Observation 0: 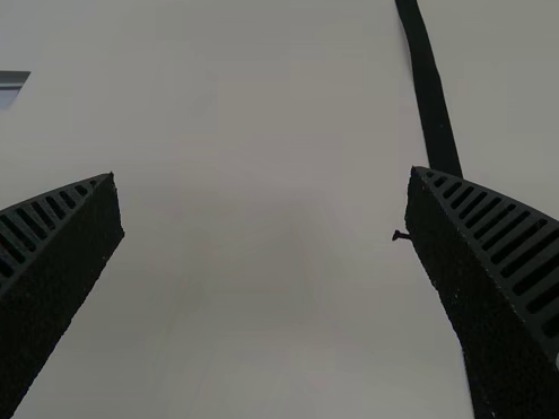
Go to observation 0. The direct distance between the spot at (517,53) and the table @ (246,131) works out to 27.8 centimeters.
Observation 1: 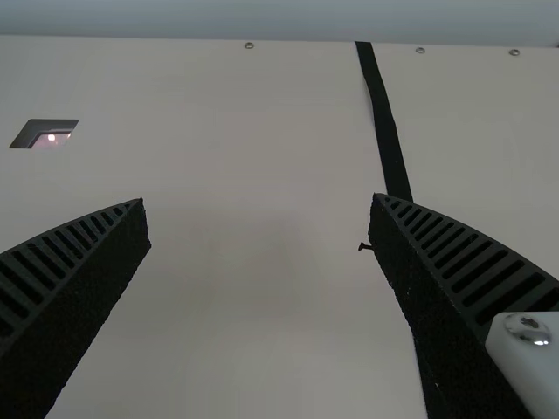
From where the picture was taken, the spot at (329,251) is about 30.6 centimeters away.
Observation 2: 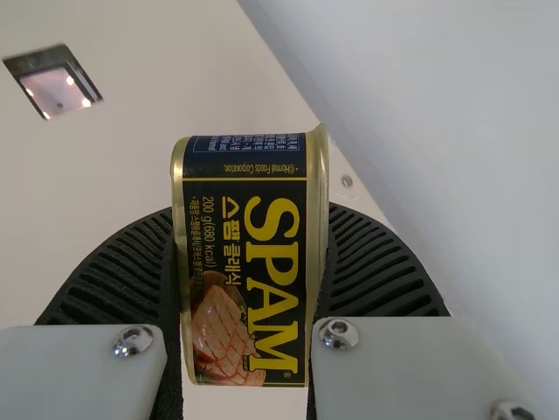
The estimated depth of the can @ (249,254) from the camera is 9.8 centimeters.
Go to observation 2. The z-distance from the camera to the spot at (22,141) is 27.1 centimeters.
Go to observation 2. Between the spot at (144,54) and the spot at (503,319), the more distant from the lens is the spot at (503,319).
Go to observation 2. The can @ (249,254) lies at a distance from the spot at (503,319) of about 43.9 centimeters.
